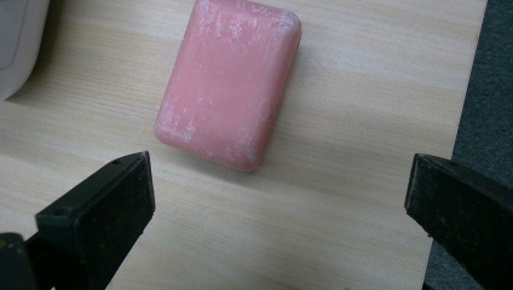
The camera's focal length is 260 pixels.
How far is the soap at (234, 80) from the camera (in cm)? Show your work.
True size ≈ 5.3 cm
Edge pixels: (175, 61), (281, 96)
Size in the image = √((281 - 175)² + (96 - 61)²) = 112 px
Depth = focal length · true size / size in the image = 260 · 5.3 / 112 = 12.3 cm
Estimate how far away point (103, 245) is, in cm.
6.5
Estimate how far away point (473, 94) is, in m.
0.670
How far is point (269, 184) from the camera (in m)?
0.145
